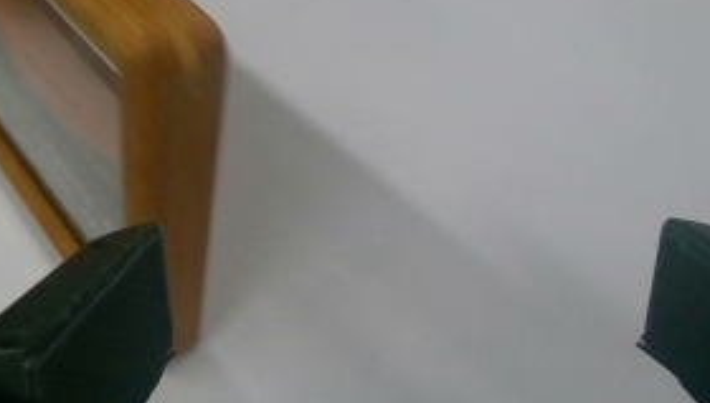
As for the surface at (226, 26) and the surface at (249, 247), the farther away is the surface at (226, 26).
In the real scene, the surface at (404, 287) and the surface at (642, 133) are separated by 12.5 centimeters, point to point.
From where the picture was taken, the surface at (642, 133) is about 23.4 centimeters away.
